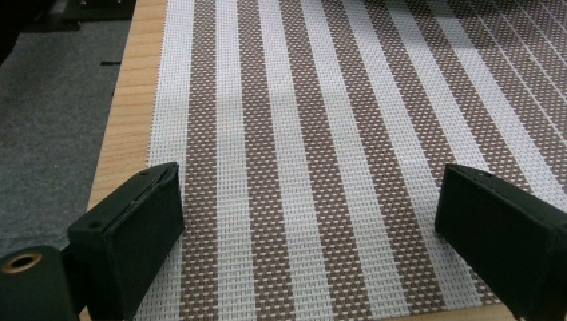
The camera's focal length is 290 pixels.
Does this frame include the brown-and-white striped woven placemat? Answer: yes
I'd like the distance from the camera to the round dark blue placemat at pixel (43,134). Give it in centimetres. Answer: no round dark blue placemat in view
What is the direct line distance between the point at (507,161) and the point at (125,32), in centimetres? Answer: 131.9cm
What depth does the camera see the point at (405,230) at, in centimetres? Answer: 9.7cm
